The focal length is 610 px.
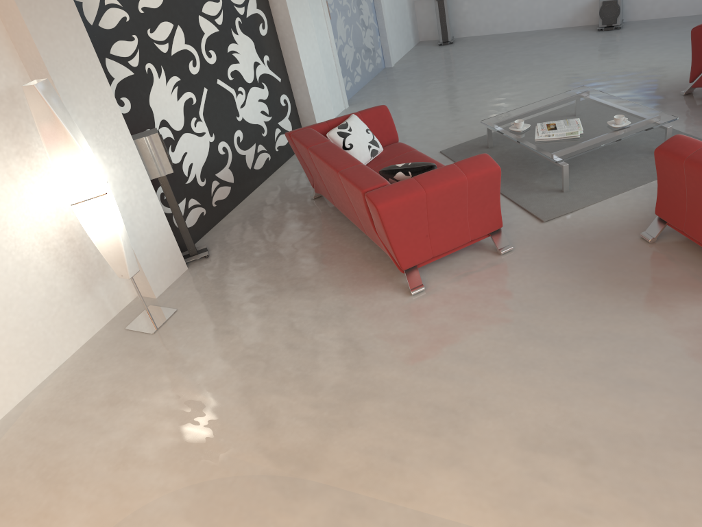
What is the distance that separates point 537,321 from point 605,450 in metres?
0.96

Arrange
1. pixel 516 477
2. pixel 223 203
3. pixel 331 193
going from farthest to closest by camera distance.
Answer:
pixel 223 203, pixel 331 193, pixel 516 477

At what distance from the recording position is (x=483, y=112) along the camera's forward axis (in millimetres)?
6457

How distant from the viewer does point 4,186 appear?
3768mm

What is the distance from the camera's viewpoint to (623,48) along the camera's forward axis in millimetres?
7199

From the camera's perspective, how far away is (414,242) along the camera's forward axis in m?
4.00

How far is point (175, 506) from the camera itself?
3.01 metres

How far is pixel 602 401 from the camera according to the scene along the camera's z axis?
301 cm

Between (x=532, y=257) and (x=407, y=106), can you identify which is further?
(x=407, y=106)

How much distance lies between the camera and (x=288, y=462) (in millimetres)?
3096

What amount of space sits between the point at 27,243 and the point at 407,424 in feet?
8.83

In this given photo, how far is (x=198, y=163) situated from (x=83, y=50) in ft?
4.84

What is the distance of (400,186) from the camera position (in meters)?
3.82

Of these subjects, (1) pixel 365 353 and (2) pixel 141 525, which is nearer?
(2) pixel 141 525

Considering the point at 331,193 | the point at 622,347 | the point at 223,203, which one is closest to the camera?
the point at 622,347

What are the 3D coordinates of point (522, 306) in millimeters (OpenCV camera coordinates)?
(1048, 263, 3725)

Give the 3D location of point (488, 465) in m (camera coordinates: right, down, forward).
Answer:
(0.64, 0.94, 2.84)

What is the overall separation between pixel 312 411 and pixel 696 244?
263 centimetres

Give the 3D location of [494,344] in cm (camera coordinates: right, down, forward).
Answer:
(83, 47, 350)

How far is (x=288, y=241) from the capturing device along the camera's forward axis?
5002 mm

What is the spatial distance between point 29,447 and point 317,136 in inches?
115

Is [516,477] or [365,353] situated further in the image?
[365,353]

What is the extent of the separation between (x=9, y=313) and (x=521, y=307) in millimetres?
3216
